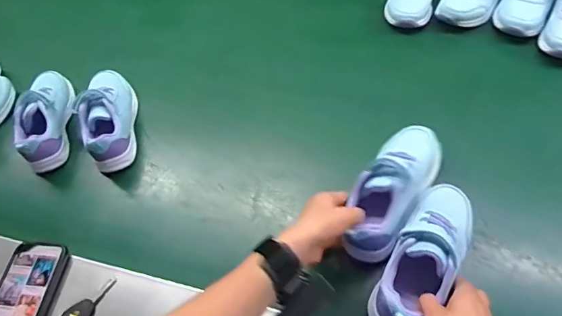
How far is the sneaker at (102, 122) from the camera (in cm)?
74.3
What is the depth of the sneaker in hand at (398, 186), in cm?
58.0
